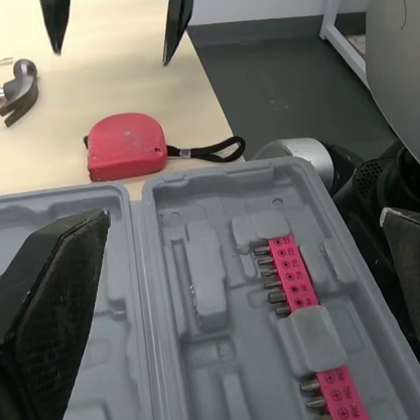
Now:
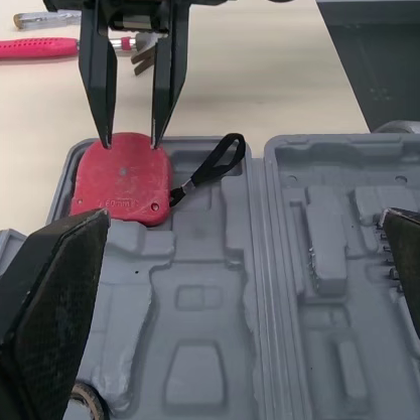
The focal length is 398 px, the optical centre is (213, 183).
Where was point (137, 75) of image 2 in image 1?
[8, 126]
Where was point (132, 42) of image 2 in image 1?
[0, 92]
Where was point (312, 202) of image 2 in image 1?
[191, 239]
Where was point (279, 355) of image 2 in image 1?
[166, 403]
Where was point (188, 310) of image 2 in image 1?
hidden
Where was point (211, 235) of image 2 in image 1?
hidden
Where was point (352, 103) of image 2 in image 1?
[227, 131]
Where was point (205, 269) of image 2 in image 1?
hidden
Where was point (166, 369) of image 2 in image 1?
out of view
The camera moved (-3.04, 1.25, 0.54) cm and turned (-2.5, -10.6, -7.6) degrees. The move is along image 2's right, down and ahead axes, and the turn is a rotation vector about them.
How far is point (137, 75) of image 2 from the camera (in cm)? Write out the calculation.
In image 1: (8, 126)
Lens distortion: small
With the camera's turn undone = (8, 126) rotated by (2.5, 10.6, 7.6) degrees = (102, 92)
Disparity in x = 102 - 137 = -35 px
Pixels from centre = 102 - 213 = -111 px
Depth = (focal length · move right - pixels from centre · move ahead) / disparity = (398 · (-3.04) - (-111) · 0.54) / (-35) = (-1209.92 - (-59.94)) / (-35) = -1149.98 / (-35) = 32.9 cm
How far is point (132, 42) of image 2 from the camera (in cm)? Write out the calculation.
In image 1: (0, 92)
Lens distortion: small
With the camera's turn undone = (0, 92) rotated by (2.5, 10.6, 7.6) degrees = (99, 60)
Disparity in x = 99 - 132 = -33 px
Pixels from centre = 99 - 213 = -114 px
Depth = (focal length · move right - pixels from centre · move ahead) / disparity = (398 · (-3.04) - (-114) · 0.54) / (-33) = (-1209.92 - (-61.56)) / (-33) = -1148.36 / (-33) = 34.8 cm
